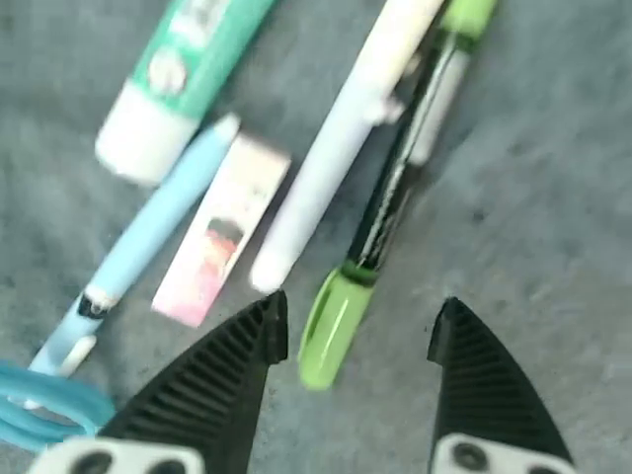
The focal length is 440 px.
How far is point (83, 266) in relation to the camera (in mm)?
150

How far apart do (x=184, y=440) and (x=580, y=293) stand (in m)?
0.13

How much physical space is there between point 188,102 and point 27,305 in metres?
0.10

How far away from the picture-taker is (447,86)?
124 millimetres

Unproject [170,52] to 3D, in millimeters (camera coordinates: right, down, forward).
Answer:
(-38, -46, 111)

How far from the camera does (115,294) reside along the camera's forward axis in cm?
14.5

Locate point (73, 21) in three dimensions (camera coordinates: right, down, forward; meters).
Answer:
(-0.069, -0.060, 0.123)

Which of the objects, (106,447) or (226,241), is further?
(226,241)

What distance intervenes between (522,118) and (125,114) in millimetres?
111

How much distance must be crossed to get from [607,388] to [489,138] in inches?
4.25

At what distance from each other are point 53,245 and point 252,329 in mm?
80

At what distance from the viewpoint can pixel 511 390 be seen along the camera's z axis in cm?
9.3

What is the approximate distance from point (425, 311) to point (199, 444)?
9.5cm

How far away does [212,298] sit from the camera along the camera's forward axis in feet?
0.45

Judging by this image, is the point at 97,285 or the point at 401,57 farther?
the point at 97,285

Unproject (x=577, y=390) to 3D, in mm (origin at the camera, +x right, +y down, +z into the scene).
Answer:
(94, 57, 167)

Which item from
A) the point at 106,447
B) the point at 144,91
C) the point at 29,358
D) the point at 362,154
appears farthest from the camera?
the point at 29,358

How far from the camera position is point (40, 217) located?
14.4 centimetres

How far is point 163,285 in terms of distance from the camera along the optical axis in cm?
13.6

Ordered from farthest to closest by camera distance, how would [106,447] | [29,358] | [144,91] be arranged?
[29,358]
[144,91]
[106,447]

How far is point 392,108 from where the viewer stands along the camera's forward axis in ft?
0.42

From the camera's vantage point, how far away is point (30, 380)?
0.446 ft

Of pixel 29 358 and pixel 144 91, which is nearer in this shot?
pixel 144 91
